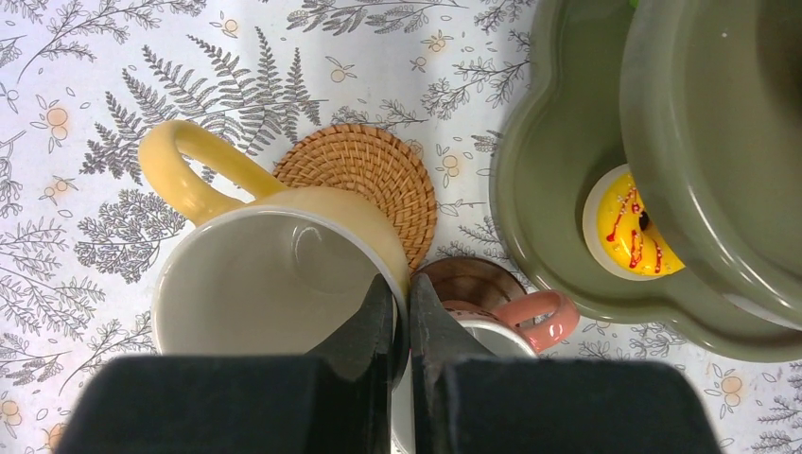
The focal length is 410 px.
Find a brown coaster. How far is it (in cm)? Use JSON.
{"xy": [355, 158], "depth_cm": 25.3}
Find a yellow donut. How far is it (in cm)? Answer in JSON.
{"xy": [627, 236], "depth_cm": 22.3}
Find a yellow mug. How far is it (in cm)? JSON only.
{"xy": [266, 278], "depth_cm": 16.9}
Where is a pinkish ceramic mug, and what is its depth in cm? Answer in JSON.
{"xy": [511, 340], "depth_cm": 16.6}
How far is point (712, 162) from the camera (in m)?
0.112
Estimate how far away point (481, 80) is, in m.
0.253
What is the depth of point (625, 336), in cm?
26.1
